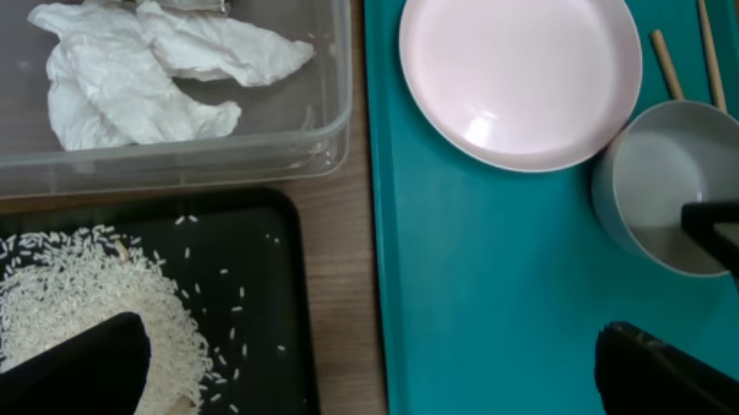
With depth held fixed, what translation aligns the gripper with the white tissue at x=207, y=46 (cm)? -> 10.6 centimeters to the left, then 1.3 centimeters up
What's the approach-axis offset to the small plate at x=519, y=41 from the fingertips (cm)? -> about 30.8 centimeters
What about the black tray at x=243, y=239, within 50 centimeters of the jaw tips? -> yep
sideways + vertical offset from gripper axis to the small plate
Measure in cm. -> 11.5 centimeters to the right, then 0.3 centimeters up
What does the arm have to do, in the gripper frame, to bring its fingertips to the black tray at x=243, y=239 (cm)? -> 9.0 centimeters to the left, then 11.1 centimeters down, then 19.9 centimeters forward
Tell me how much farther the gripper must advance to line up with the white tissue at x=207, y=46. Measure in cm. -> about 23.2 centimeters
